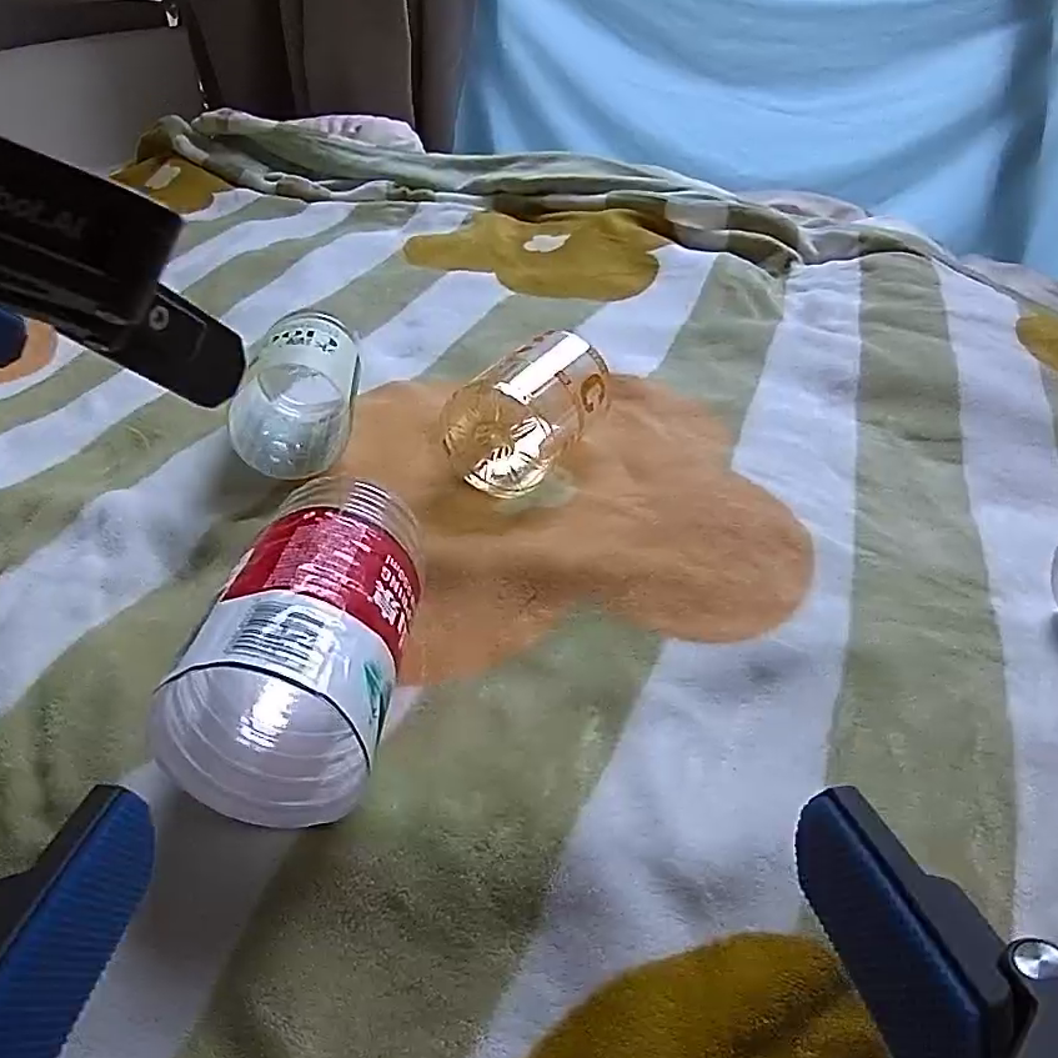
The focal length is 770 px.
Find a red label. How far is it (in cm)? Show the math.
Pixel: (332, 556)
Opposite edges: (254, 544), (415, 606)
Span in the image = sqrt((415 - 254)^2 + (606 - 544)^2) = 173 px
Physical span ≈ 5.2 cm
Depth = focal length * physical span / span in the image = 770 * 5.2 / 173 = 23.1 cm
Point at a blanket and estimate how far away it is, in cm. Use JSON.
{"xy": [520, 1053], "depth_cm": 15.3}
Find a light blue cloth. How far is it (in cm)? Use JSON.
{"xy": [742, 33], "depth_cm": 85.7}
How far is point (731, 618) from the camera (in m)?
0.261
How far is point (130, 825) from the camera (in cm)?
10.4
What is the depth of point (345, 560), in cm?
21.8
